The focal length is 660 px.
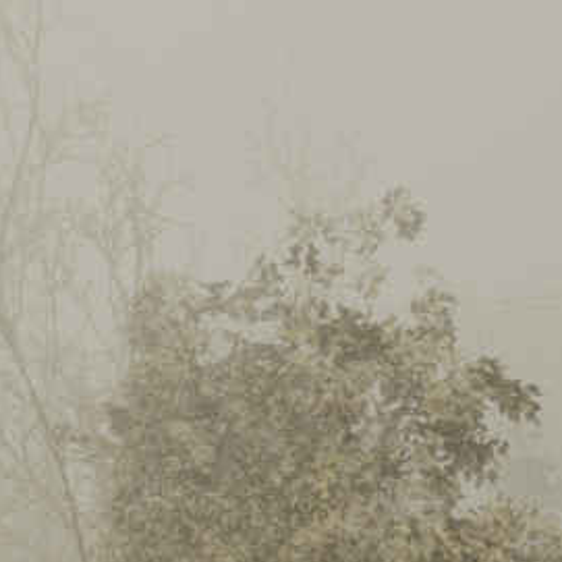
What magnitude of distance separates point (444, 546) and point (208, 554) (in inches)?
108

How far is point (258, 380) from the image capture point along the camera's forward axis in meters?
8.26

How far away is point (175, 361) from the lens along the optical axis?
7841mm

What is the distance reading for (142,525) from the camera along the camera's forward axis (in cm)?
838

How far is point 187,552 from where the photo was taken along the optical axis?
26.0ft

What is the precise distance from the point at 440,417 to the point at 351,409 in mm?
991

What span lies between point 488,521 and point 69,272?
6.55 meters

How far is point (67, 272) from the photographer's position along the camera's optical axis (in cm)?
959

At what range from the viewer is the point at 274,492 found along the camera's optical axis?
24.6 feet

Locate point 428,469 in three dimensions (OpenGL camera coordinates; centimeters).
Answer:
(143, -191, -694)

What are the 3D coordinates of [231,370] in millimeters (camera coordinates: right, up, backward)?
(-703, -1183, -8711)

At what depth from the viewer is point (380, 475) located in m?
7.31

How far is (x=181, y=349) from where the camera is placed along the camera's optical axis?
7807mm

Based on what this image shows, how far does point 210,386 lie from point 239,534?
1783mm

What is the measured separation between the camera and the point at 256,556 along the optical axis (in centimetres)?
766

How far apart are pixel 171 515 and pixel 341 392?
2.54 metres
